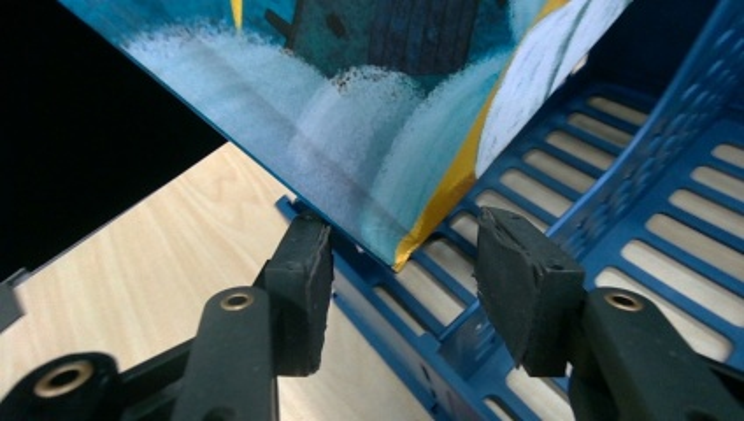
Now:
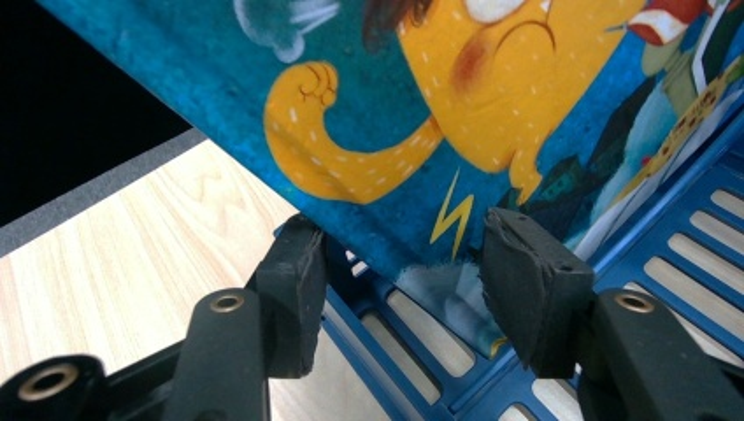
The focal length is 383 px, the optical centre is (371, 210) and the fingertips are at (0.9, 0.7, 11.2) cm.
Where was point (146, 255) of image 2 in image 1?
[172, 253]
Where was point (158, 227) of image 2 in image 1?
[182, 227]
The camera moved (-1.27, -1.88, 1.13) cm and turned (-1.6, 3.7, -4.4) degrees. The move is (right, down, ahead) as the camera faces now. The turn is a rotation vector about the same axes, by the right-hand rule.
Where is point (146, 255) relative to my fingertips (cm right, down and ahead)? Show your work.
Same point in image 1: (172, 253)
Lens distortion: small
Without the rotation = (172, 253) rotated by (1.6, -3.7, 4.4) degrees = (138, 227)
Disparity in y = 227 - 255 = -28 px
Pixels from centre = 227 - 210 = 17 px
Depth = (focal length * move down - pixels from centre * move ahead) / disparity = (383 * (-1.88) - 17 * 1.13) / (-28) = (-720.04 - 19.21) / (-28) = -739.25 / (-28) = 26.4 cm
Right of the camera = (x - centre x) * depth / focal length = (146 - 371) * 26.4 / 383 = -15.5 cm
Down from the camera = (y - centre y) * depth / focal length = (255 - 210) * 26.4 / 383 = 3.1 cm
From the fingertips = (right, down, depth) - fingertips = (-15.5, 3.1, 26.4) - (0.9, 0.7, 11.2) = (-16.4, 2.4, 15.2) cm
Between the fingers? no
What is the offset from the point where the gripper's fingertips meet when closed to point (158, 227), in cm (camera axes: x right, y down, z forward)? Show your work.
Same point in image 1: (182, 227)
Lens distortion: small
Without the rotation = (182, 227) rotated by (1.6, -3.7, 4.4) degrees = (150, 201)
Disparity in y = 201 - 227 = -26 px
Pixels from centre = 201 - 210 = -9 px
Depth = (focal length * move down - pixels from centre * move ahead) / disparity = (383 * (-1.88) - (-9) * 1.13) / (-26) = (-720.04 - (-10.17)) / (-26) = -709.87 / (-26) = 27.3 cm
Right of the camera = (x - centre x) * depth / focal length = (158 - 371) * 27.3 / 383 = -15.2 cm
Down from the camera = (y - centre y) * depth / focal length = (227 - 210) * 27.3 / 383 = 1.2 cm
From the fingertips = (right, down, depth) - fingertips = (-15.2, 1.2, 27.3) - (0.9, 0.7, 11.2) = (-16.1, 0.5, 16.1) cm
Between the fingers? no
